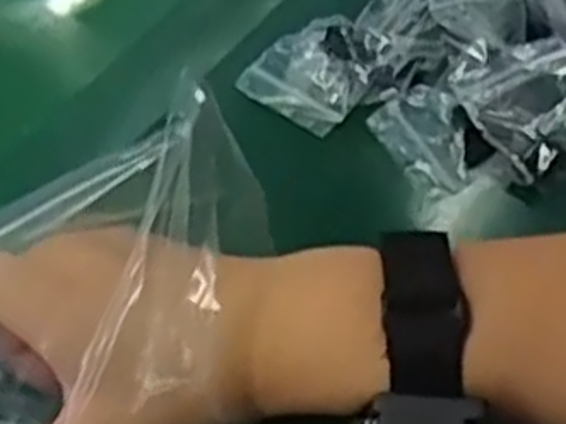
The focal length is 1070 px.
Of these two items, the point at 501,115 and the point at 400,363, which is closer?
the point at 400,363

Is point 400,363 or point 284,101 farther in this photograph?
point 284,101

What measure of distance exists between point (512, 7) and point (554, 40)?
23 millimetres

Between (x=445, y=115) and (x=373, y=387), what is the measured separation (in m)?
0.16

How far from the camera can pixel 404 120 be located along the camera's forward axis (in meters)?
0.45

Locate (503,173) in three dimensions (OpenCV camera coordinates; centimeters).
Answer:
(9.0, -1.6, 43.3)

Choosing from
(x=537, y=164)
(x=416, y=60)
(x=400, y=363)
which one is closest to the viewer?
(x=400, y=363)

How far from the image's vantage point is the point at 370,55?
1.535 feet

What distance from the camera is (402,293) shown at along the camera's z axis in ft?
1.08

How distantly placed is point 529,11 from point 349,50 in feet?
0.26

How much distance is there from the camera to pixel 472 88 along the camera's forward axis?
44.9 centimetres

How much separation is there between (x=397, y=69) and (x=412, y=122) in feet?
0.09

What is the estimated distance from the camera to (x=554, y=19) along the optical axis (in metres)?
0.45

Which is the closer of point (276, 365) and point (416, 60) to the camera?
point (276, 365)

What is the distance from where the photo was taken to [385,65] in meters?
0.46

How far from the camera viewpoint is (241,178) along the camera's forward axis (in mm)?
374

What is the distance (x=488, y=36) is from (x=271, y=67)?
0.314ft

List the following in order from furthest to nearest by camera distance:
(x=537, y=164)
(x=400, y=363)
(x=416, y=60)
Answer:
(x=416, y=60), (x=537, y=164), (x=400, y=363)

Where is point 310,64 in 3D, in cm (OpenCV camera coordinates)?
(1.2, -6.5, 47.2)

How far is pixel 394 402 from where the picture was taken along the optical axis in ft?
1.04

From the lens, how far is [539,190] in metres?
0.43

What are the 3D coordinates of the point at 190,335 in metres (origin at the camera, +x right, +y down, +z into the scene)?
(-0.028, 0.038, 0.328)

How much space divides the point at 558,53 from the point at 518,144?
0.05 metres
